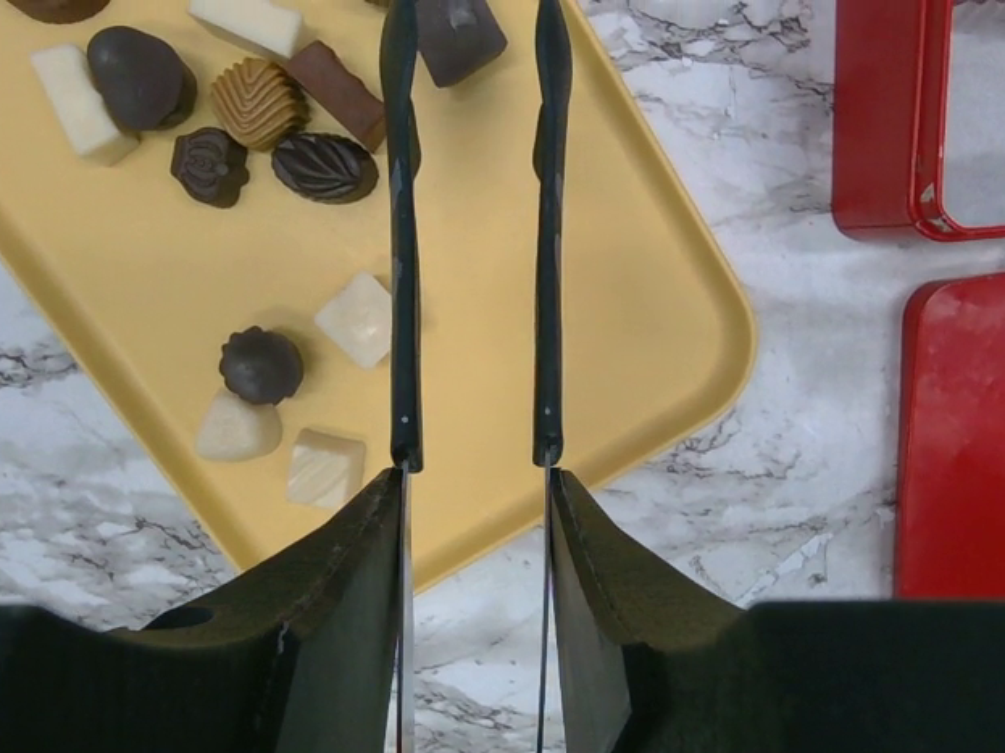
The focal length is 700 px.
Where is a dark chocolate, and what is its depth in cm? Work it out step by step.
Position in the image: (207, 152)
Endpoints: (192, 196), (225, 135)
Span in the image = √((225 − 192)² + (196 − 135)²) = 69 px
Real span ≈ 2.4 cm
Depth = focal length × real span ÷ span in the image = 700 × 2.4 ÷ 69 = 24.3 cm
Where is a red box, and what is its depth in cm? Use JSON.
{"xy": [905, 47], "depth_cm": 19.8}
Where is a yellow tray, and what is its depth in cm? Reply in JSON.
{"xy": [150, 273], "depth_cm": 26.4}
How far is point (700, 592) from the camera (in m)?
0.082
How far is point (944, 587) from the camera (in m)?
0.281
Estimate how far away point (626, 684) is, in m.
0.047
